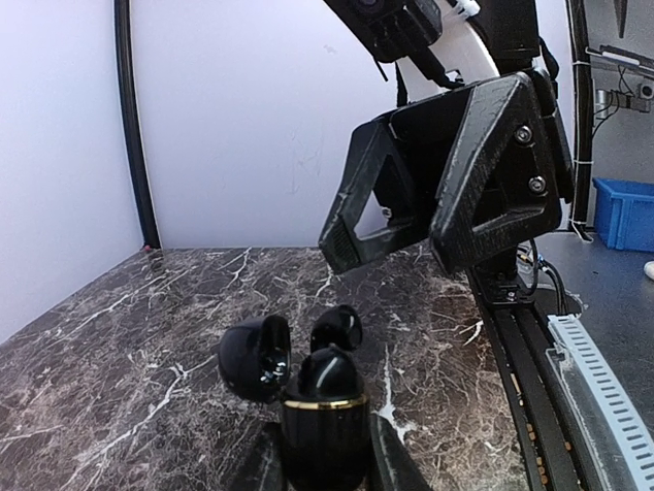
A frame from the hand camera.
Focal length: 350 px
- Between the point at (271, 469) and the black charging case at (324, 437), how far is it? Tell me briefly.
- Estimated: 0.015 meters.
- Between the point at (311, 205) and the point at (454, 199), how far is it? Tell me briefly.
- Estimated: 0.659 meters.
- Between the point at (456, 257) and the point at (149, 379), how far is it? Tell me briefly.
- Estimated: 0.365 meters.
- Between the point at (266, 342) and the point at (421, 449), how far is it? Tell me briefly.
- Estimated: 0.218 meters.
